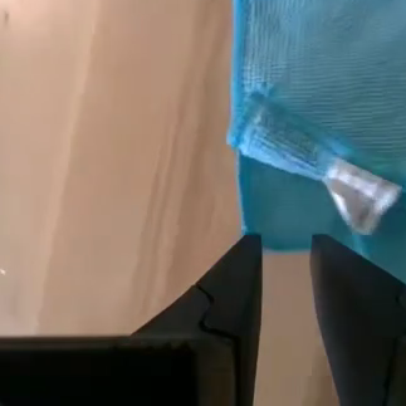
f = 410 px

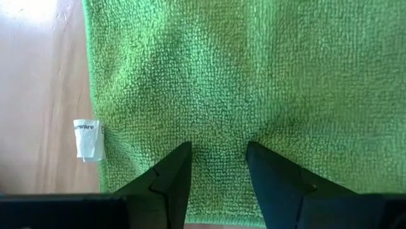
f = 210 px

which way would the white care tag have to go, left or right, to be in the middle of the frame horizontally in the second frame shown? right
